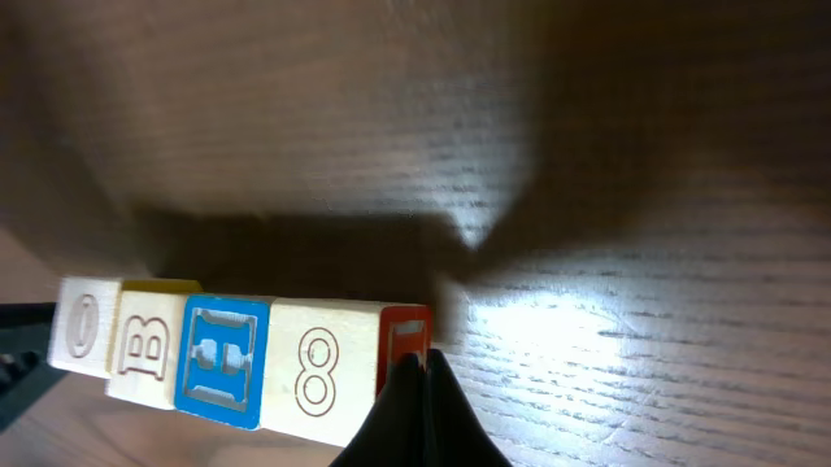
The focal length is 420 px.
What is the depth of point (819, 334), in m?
0.081
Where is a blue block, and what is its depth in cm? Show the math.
Pixel: (221, 369)
Endpoints: (215, 420), (227, 299)
Apparent size = √((227 - 215)² + (420 - 299)²) = 122 px
Real size ≈ 3.1 cm
Distance from the camera = focal length × real size / apparent size = 420 × 3.1 / 122 = 10.7 cm
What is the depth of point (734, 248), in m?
0.081
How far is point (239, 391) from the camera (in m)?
0.105
